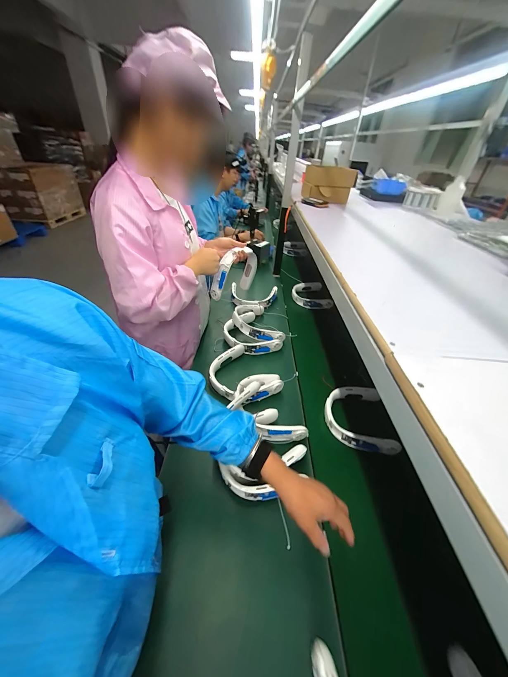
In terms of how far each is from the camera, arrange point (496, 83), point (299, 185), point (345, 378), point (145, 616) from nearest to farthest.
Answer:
point (145, 616), point (345, 378), point (496, 83), point (299, 185)

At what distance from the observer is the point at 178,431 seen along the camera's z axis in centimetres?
40.7

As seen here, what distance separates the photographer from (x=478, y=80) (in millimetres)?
1338

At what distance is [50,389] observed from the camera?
7.72 inches

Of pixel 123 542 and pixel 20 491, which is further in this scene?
pixel 123 542

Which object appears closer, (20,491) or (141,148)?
(20,491)

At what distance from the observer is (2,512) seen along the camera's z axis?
0.552ft

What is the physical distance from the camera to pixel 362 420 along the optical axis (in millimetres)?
789

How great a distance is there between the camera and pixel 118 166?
2.035 ft

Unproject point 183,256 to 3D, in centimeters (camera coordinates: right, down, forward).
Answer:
(-21.5, -25.0, 76.7)

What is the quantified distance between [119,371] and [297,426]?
21.77 inches

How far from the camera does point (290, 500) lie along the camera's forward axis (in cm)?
38.3

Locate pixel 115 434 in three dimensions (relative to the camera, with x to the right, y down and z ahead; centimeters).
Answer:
(-14.3, 10.0, 25.8)

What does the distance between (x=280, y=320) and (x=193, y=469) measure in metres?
0.784

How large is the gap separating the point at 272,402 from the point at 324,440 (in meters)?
0.204

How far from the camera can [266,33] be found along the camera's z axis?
1167 millimetres

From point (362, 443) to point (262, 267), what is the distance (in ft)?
4.379

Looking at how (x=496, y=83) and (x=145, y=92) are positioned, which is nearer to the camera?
(x=145, y=92)

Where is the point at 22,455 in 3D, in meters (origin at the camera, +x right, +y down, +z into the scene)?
(-0.156, 0.079, 0.169)

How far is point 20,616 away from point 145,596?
181 millimetres

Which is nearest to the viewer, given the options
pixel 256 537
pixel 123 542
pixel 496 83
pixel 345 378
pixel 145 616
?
pixel 123 542

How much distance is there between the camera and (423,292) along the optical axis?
607 mm

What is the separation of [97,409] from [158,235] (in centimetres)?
57.2
